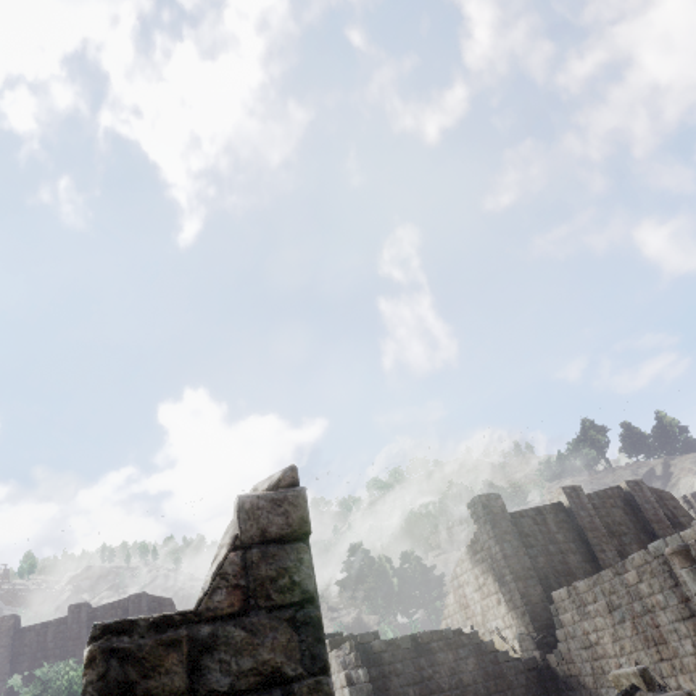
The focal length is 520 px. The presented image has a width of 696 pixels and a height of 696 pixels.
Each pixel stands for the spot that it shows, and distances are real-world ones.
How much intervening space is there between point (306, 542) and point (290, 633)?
20.7 inches

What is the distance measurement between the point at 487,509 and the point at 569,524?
470 cm

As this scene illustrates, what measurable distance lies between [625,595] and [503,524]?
25.0ft

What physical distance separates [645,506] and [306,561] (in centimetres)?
3138

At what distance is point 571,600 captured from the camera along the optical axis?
21.3 metres

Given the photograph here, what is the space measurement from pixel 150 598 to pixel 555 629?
1152 inches

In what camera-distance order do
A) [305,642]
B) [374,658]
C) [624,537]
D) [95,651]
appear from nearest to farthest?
[95,651], [305,642], [374,658], [624,537]

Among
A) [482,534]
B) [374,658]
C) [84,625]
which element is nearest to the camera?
[374,658]

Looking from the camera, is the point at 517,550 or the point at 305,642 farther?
the point at 517,550

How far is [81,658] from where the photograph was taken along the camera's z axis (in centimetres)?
3644

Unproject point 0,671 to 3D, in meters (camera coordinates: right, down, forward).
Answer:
(-24.06, 22.32, 35.40)

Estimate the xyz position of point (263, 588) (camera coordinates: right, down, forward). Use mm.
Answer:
(-522, 1444, 3155)

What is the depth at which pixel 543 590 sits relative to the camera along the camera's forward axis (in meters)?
25.2

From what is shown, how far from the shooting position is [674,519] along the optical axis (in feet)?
98.3

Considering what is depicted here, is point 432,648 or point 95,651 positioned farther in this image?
point 432,648

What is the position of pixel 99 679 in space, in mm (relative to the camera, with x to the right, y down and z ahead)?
(-1282, 1693, 2661)

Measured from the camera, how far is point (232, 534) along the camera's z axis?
3328 millimetres

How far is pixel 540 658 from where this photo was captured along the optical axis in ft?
74.8

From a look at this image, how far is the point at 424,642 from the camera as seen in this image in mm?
22238

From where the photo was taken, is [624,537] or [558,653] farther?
[624,537]

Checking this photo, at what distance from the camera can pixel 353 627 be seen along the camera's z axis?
3065 inches

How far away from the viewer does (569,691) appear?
71.3 feet

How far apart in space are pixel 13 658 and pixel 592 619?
125 ft
